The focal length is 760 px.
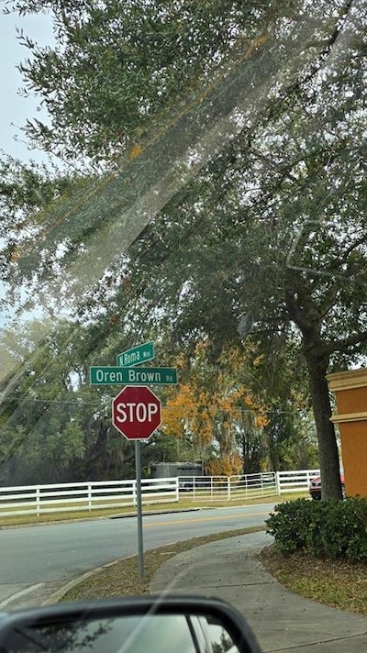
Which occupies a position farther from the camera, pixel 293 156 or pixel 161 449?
pixel 161 449

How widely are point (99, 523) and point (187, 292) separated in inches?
485

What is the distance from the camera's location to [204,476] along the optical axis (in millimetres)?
34483

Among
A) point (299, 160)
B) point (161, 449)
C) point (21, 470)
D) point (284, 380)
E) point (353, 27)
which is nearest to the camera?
point (353, 27)

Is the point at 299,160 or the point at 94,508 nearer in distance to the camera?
the point at 299,160

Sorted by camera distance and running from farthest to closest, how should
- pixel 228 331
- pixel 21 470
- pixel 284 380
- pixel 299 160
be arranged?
pixel 21 470 > pixel 284 380 > pixel 228 331 > pixel 299 160

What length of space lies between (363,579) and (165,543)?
6.59 meters

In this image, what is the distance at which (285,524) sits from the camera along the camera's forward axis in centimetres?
1066

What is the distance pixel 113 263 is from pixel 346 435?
14.8 ft

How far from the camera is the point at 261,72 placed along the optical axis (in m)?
6.93

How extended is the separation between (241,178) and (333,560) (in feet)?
16.7

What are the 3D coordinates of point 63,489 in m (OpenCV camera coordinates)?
(-3.91, 5.34, 25.09)

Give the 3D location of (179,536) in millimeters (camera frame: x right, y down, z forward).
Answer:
(-81, 4459, 16157)

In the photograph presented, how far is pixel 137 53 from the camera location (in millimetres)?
6612

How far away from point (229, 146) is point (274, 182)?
1173 mm

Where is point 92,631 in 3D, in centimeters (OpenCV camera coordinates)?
(-17, 56, 141)

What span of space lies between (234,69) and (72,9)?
1846 millimetres

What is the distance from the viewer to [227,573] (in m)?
9.95

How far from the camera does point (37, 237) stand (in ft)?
31.6

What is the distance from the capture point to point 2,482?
21706 mm

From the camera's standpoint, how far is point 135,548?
13.8m

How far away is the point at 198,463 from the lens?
117ft

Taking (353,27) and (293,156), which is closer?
(353,27)
